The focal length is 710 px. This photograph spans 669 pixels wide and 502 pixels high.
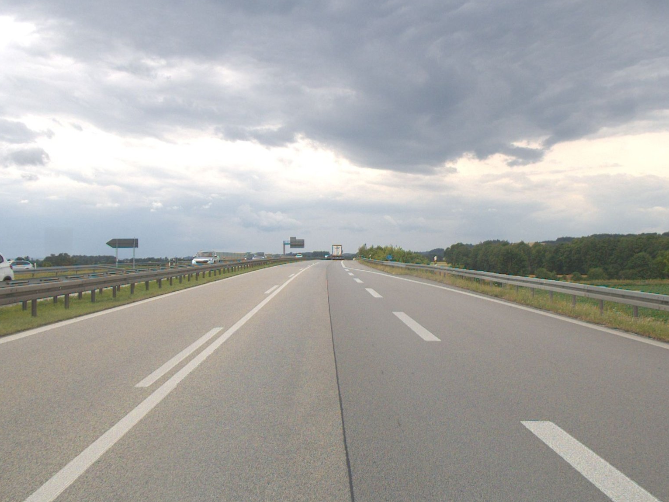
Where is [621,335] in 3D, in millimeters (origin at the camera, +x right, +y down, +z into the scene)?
(5428, 1526, 13353)

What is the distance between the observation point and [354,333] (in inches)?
530

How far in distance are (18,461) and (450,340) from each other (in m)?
8.41

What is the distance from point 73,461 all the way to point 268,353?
5477 millimetres

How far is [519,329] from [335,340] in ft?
13.6

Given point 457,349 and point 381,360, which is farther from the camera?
point 457,349

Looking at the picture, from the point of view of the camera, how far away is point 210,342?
465 inches

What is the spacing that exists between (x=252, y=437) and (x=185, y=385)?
2.33 metres

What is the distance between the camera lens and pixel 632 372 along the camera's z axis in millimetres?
9198

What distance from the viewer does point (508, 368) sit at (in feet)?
30.9

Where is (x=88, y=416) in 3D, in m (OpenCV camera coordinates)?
(-2.27, 1.45, 6.51)

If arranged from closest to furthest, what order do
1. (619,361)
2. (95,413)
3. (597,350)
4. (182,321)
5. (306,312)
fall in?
(95,413)
(619,361)
(597,350)
(182,321)
(306,312)

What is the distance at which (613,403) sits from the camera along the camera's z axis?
729 cm

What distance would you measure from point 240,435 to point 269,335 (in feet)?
22.8

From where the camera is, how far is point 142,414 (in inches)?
261

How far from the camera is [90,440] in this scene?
18.6ft

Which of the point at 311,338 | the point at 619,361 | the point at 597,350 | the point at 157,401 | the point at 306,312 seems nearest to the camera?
the point at 157,401

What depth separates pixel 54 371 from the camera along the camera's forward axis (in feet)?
28.8

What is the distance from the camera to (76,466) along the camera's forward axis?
496 cm

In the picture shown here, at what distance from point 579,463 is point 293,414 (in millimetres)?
2679

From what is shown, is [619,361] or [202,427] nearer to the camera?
[202,427]

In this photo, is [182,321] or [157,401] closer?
[157,401]

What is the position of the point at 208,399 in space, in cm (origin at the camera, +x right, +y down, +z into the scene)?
(-130, 146, 731)
